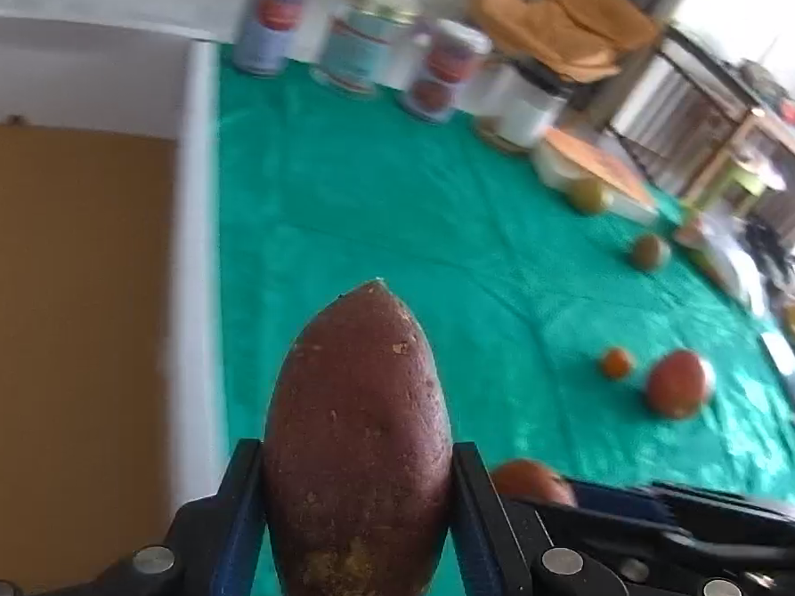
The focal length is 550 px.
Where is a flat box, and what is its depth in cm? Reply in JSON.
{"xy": [596, 162], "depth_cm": 72.3}
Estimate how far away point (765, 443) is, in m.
0.509
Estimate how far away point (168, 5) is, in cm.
179.8
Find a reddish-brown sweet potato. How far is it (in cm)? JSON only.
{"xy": [355, 489], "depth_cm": 9.8}
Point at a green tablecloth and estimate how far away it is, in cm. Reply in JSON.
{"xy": [406, 222], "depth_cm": 49.1}
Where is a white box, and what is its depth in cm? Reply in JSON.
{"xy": [194, 277], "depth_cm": 23.5}
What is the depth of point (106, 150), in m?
0.401
